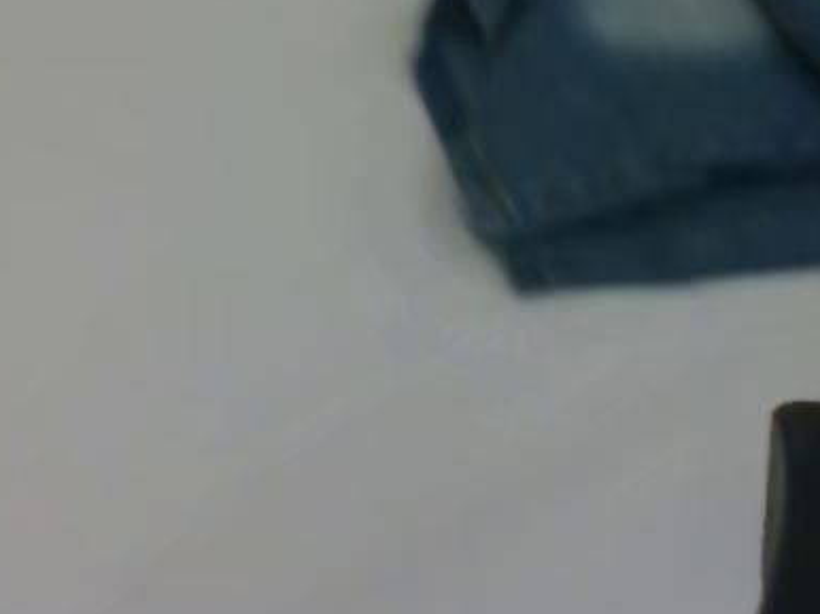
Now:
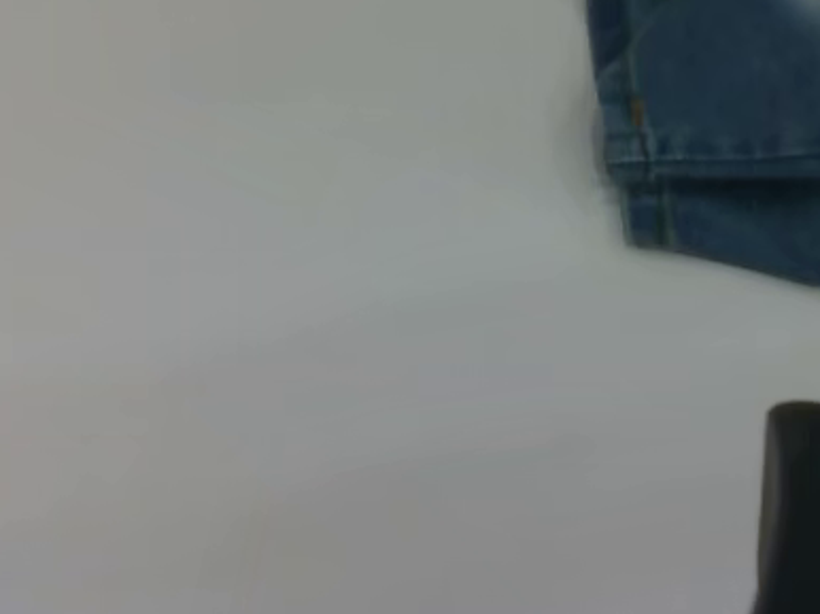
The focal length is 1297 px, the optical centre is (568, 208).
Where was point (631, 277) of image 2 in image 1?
[530, 327]
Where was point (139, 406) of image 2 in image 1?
[130, 580]
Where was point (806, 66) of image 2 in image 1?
[626, 95]
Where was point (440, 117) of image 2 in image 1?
[318, 229]
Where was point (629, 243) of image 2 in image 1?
[515, 290]
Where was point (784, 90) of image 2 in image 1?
[614, 123]
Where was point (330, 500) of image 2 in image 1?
[327, 611]
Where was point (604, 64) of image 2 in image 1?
[449, 139]
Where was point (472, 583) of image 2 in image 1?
out of view
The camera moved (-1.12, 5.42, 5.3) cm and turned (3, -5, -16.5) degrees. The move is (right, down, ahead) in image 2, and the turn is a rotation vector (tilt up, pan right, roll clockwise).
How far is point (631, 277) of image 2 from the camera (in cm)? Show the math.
Same point in image 1: (530, 327)
Lens distortion: small
With the camera's turn undone = (530, 327) rotated by (-3, 5, 16.5) degrees = (600, 395)
Parallax in y = 395 - 277 = 118 px
Pixels from centre = 395 - 208 = 187 px
Depth = (focal length · move down - pixels from centre · move ahead) / parallax = (1297 · 5.42 - 187 · 5.3) / 118 = (7029.74 - 991.1) / 118 = 6038.64 / 118 = 51.2 cm
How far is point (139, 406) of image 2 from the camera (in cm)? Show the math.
Same point in image 1: (130, 580)
Lens distortion: small
With the camera's turn undone = (130, 580) rotated by (-3, 5, 16.5) degrees = (151, 519)
Parallax in y = 519 - 406 = 113 px
Pixels from centre = 519 - 208 = 311 px
Depth = (focal length · move down - pixels from centre · move ahead) / parallax = (1297 · 5.42 - 311 · 5.3) / 113 = (7029.74 - 1648.3) / 113 = 5381.44 / 113 = 47.6 cm
